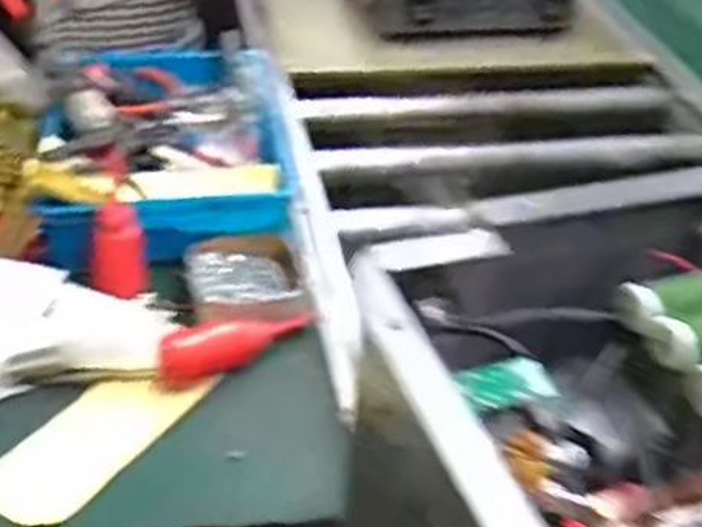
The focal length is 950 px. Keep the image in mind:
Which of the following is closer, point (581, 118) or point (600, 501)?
point (600, 501)

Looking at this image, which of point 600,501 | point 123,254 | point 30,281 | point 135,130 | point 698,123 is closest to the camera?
point 600,501

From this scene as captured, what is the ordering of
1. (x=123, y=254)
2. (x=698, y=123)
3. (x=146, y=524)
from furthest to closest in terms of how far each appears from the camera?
(x=698, y=123)
(x=123, y=254)
(x=146, y=524)

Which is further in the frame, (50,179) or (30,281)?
(50,179)

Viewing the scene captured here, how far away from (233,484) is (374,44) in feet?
3.45

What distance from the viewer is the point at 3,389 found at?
0.83 meters

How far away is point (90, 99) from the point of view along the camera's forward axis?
42.59 inches

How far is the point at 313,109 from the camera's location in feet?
4.49

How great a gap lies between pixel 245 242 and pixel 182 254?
2.68 inches

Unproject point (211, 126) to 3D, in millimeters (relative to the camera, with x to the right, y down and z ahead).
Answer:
(-169, -166, 1139)

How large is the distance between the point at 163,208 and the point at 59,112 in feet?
0.73

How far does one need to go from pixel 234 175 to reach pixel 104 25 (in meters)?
0.63

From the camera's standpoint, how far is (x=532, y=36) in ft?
5.26

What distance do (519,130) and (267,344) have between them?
0.76 meters

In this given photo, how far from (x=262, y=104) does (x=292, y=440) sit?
1.607 ft

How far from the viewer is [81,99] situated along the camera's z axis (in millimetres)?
1054

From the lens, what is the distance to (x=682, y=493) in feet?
1.81

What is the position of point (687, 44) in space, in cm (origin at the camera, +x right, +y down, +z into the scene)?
(58.7, -38.4, 169.4)

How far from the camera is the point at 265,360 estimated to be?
0.89 m

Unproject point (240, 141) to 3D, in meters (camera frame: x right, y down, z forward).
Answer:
(-0.133, -0.147, 1.139)

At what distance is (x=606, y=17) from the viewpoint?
1723 mm

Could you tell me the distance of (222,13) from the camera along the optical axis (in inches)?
66.55

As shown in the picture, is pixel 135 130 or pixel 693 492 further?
pixel 135 130
